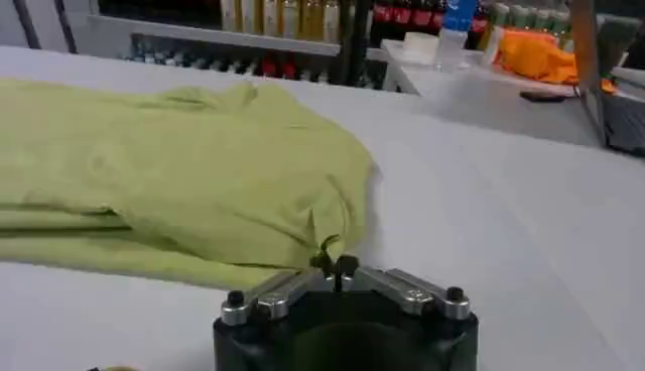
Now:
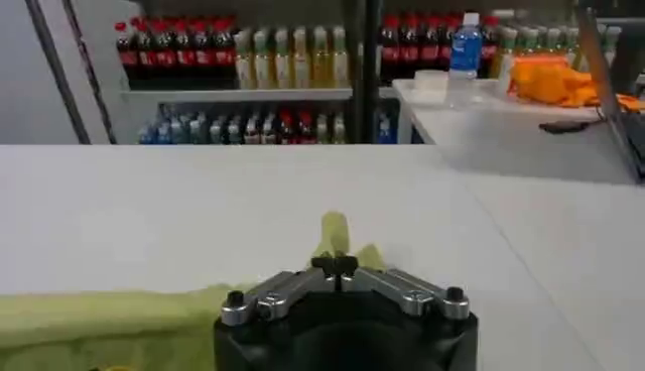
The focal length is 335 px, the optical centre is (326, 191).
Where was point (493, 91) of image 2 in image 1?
[479, 61]
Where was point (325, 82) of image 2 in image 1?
[313, 35]
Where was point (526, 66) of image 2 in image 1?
[515, 38]
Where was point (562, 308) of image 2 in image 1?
[531, 235]
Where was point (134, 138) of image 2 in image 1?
hidden
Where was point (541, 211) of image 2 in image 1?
[518, 160]
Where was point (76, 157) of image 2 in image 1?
[37, 62]
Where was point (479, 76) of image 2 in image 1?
[467, 44]
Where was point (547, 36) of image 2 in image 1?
[536, 17]
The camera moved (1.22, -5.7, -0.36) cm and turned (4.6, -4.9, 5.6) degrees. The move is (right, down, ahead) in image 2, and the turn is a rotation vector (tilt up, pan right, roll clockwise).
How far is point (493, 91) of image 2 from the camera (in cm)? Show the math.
Same point in image 1: (479, 61)
Lens distortion: small
Without the rotation = (479, 61) rotated by (-4.6, 4.9, -5.6) degrees = (497, 71)
Shift in y = 71 - 91 = -20 px
Pixels from centre = 71 - 191 = -120 px
Depth = (focal length * move down - pixels from centre * move ahead) / shift = (335 * (-5.7) - (-120) * (-0.36)) / (-20) = (-1909.5 - 43.2) / (-20) = -1952.7 / (-20) = 97.6 cm
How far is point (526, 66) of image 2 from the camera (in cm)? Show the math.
Same point in image 1: (515, 38)
Lens distortion: small
Without the rotation = (515, 38) rotated by (-4.6, 4.9, -5.6) degrees = (532, 43)
Shift in y = 43 - 66 = -23 px
Pixels from centre = 43 - 191 = -148 px
Depth = (focal length * move down - pixels from centre * move ahead) / shift = (335 * (-5.7) - (-148) * (-0.36)) / (-23) = (-1909.5 - 53.28) / (-23) = -1962.78 / (-23) = 85.3 cm
